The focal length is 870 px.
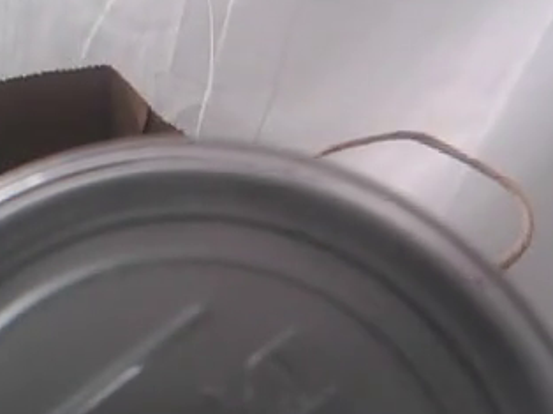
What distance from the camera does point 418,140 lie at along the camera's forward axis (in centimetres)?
53.1

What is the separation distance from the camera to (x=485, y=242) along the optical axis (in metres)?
0.52

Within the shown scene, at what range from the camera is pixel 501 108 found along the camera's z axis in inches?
19.20

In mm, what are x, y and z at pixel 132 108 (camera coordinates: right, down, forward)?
(-50, -35, 303)

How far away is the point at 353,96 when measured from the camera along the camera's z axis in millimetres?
558

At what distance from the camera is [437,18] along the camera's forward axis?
503 mm

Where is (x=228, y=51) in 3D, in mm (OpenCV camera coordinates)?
(-35, -110, 623)

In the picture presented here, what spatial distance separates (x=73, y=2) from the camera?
2.383ft

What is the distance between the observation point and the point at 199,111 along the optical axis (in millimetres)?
661

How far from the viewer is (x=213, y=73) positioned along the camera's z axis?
639 mm

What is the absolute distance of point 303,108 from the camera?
59.0 centimetres
